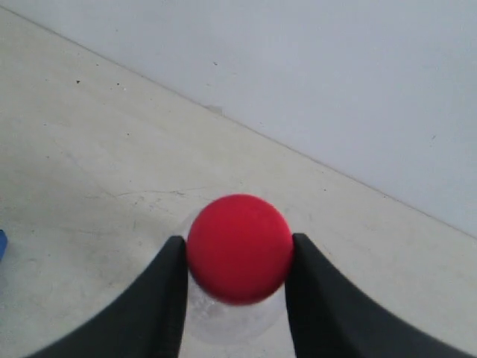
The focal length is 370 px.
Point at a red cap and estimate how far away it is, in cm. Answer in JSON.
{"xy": [239, 242], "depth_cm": 10.4}
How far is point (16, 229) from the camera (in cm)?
31.0
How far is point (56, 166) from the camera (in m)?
0.351
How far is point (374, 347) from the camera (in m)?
0.062
